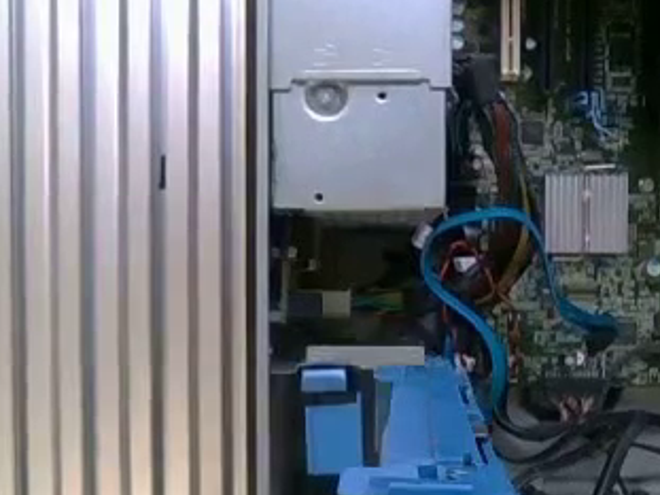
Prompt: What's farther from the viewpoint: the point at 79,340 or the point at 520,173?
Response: the point at 79,340

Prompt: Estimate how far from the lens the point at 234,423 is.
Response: 18.5 inches

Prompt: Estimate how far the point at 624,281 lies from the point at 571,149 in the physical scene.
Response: 3.0 inches

